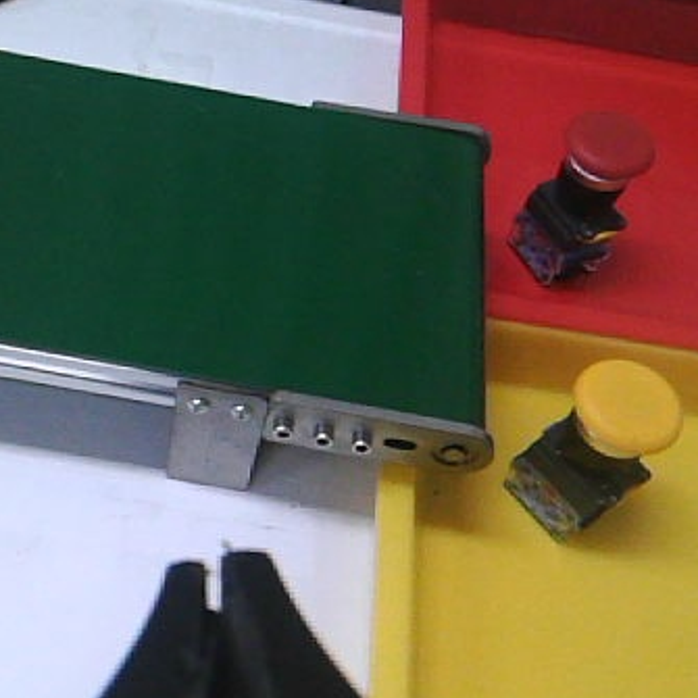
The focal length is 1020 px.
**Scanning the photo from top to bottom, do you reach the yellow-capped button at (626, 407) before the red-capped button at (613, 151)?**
No.

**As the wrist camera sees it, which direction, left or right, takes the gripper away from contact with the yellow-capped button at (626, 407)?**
Left.

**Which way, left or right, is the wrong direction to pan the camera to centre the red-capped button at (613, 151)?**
Left.

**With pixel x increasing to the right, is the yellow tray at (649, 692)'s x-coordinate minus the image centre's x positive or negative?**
Positive.

